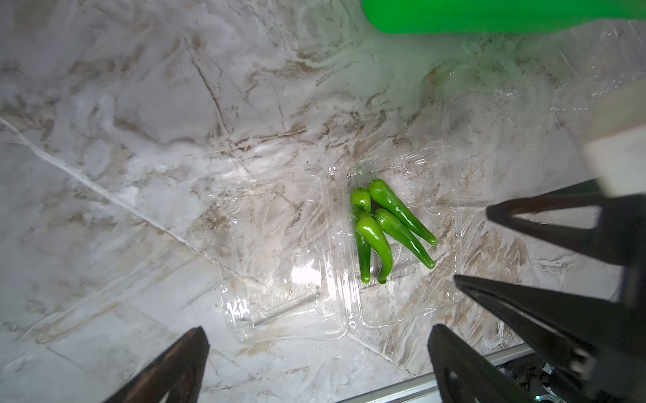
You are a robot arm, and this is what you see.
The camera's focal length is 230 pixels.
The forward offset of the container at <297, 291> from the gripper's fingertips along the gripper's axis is thirteen centimetres.
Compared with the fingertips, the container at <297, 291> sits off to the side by three centimetres to the left.
